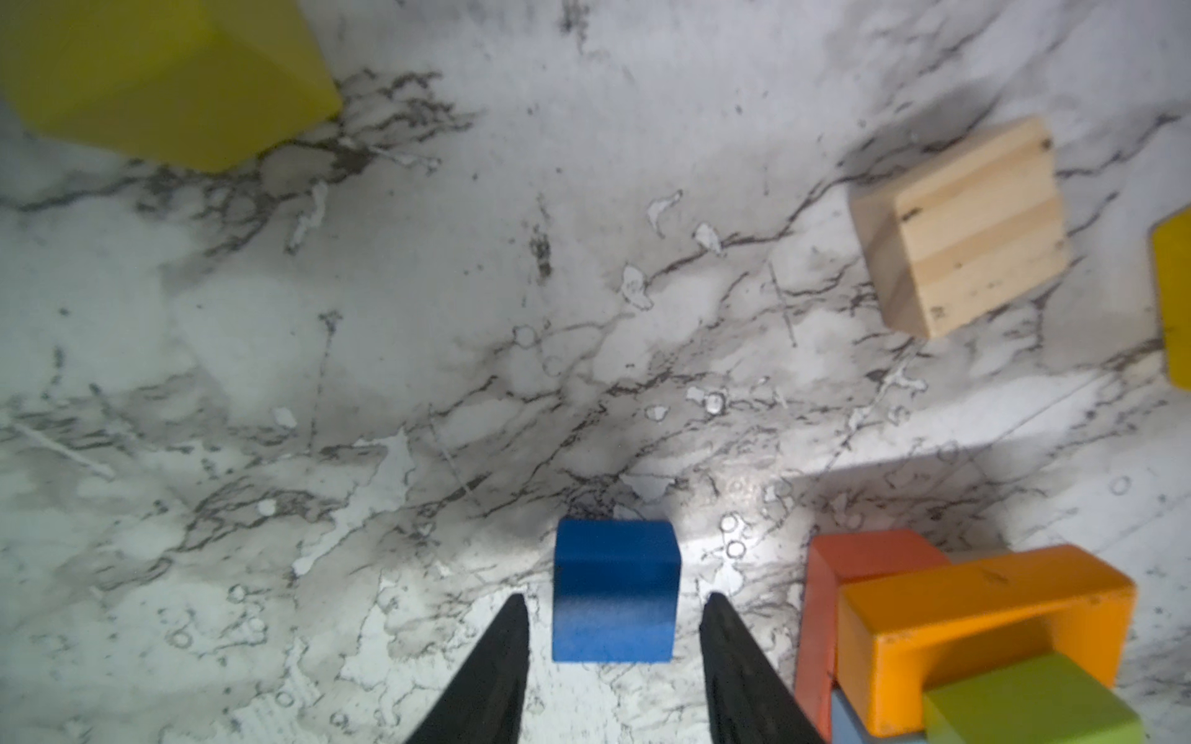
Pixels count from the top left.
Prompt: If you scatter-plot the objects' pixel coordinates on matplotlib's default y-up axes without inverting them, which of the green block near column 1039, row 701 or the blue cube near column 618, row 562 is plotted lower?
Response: the blue cube

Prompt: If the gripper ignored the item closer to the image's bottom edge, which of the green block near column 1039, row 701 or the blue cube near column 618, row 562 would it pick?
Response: the blue cube

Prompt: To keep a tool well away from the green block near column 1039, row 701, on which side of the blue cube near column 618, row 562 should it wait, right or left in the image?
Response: left

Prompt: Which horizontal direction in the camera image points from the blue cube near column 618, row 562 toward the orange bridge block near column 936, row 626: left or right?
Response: right

